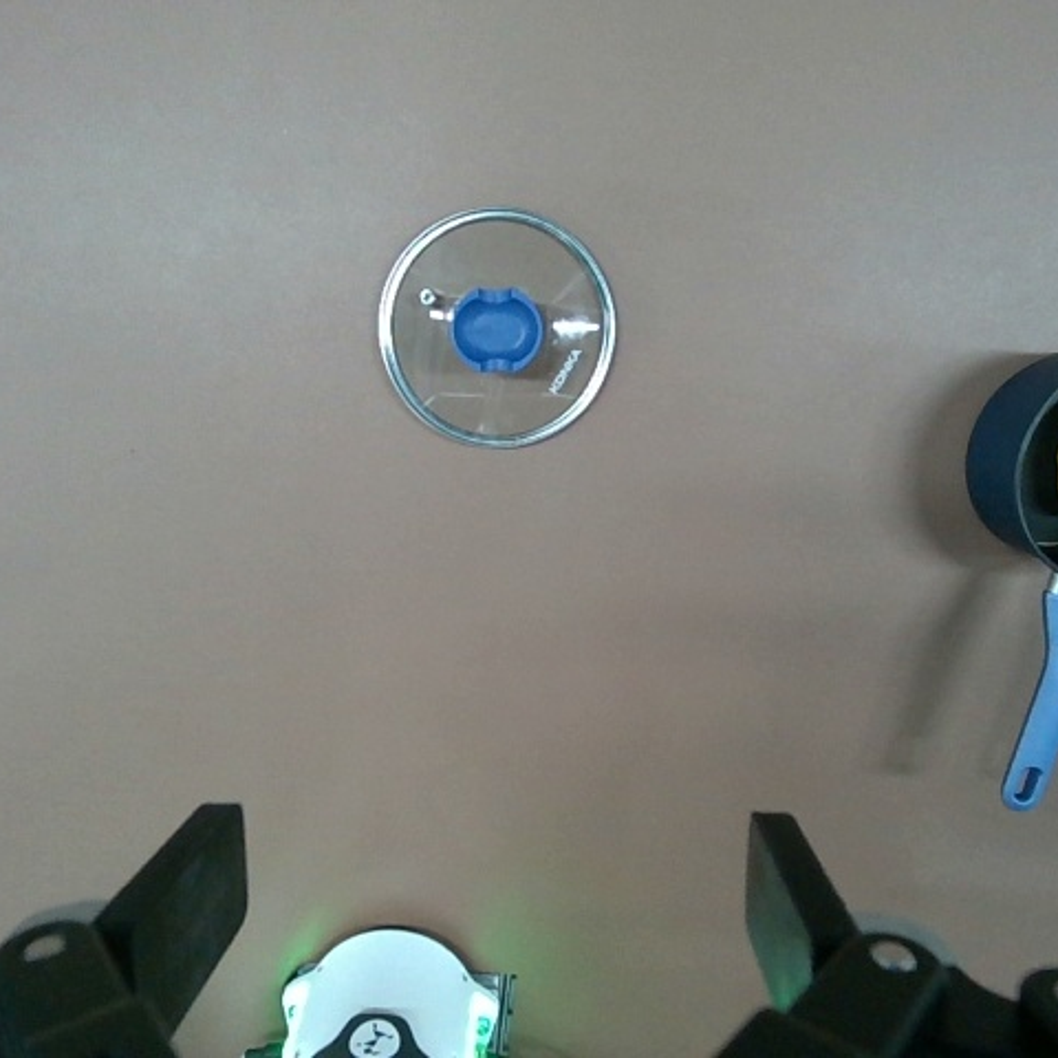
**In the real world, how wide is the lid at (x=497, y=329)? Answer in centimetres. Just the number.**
17.1

